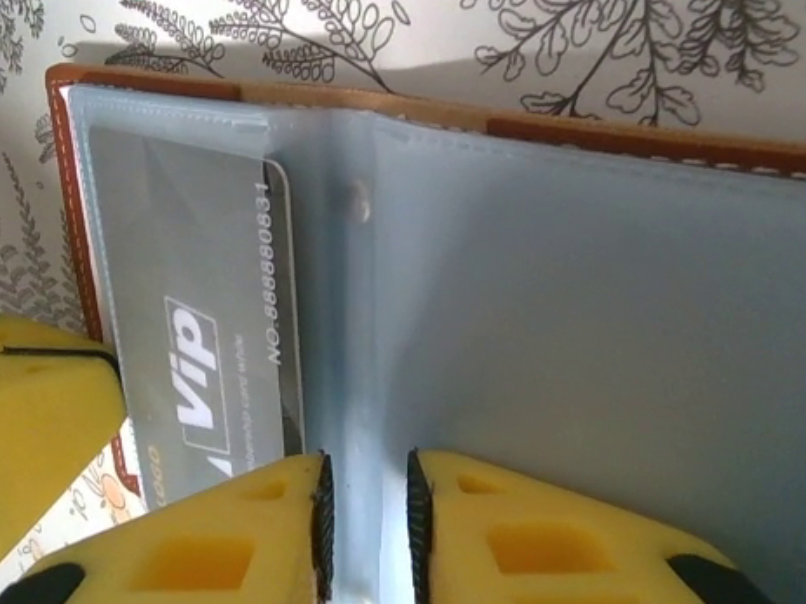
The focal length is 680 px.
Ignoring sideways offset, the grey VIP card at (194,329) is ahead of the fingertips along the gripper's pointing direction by 27 millimeters.
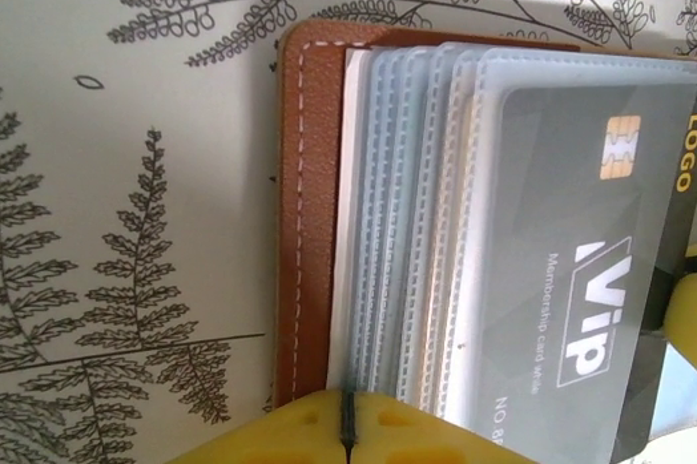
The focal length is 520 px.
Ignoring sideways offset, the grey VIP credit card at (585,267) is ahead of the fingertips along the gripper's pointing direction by 16 millimeters.
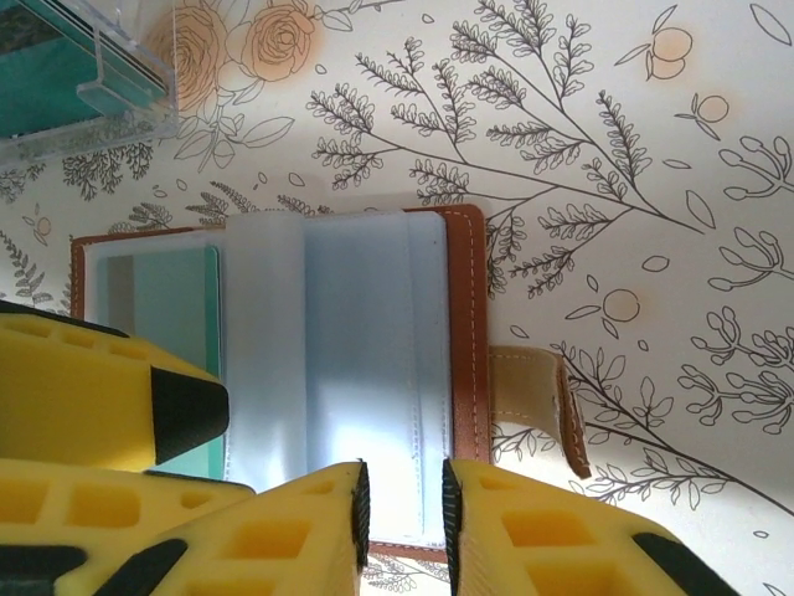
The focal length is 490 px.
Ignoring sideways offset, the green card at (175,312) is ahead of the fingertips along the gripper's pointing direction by 77 millimeters.
